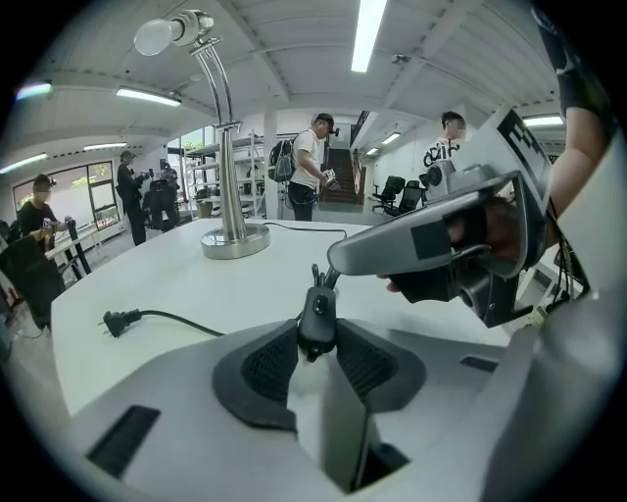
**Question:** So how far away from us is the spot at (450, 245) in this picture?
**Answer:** Approximately 65mm.

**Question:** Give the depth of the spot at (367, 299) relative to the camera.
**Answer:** 171mm.

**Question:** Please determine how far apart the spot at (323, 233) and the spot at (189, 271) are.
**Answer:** Best guess: 308mm.

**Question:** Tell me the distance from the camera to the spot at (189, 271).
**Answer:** Depth: 203mm.

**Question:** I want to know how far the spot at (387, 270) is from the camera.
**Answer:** It's about 85mm away.

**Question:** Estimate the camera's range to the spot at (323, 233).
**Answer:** Maybe 389mm.

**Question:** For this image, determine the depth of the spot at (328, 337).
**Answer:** Estimated at 91mm.

